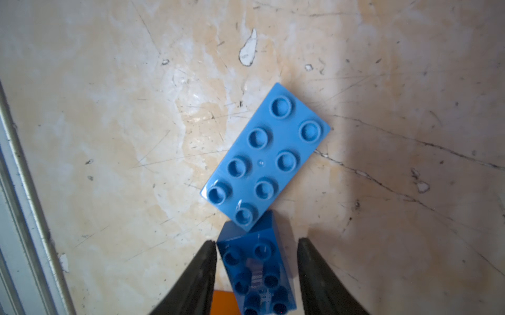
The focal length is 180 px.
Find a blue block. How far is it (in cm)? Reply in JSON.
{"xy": [284, 131], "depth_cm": 8.3}
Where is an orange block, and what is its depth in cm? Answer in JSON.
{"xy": [220, 299], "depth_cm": 11.9}
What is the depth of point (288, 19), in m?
0.093
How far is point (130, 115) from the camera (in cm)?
10.9
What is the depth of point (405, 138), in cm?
9.7
